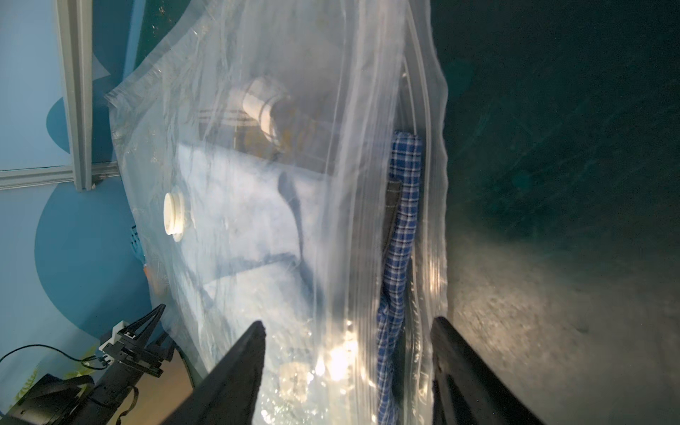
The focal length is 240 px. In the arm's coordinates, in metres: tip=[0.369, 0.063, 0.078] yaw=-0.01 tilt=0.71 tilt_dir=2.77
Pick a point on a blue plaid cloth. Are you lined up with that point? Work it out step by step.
Blue plaid cloth: pixel (401, 221)
Where the gripper would land if lowered vertically: (395, 287)
Error right in the picture ≈ 0.000 m
Error up in the picture ≈ 0.035 m
Picture right, in the arm's axes = (cos(yaw), sin(yaw)) = (cos(-0.01), sin(-0.01)) = (1.000, -0.010)
Picture up, in the arm's axes = (-sin(yaw), cos(yaw)) = (0.010, 1.000)
Move = error right * picture right + error up * picture up = 0.000 * (1.000, -0.010) + 0.035 * (0.010, 1.000) = (0.000, 0.035) m
Goal = tip + move = (0.369, 0.063) + (0.000, 0.035) = (0.369, 0.098) m
Distance to move = sqrt(0.000^2 + 0.035^2) = 0.035 m
Lined up (within 0.02 m)? 0.035 >= 0.02, so no
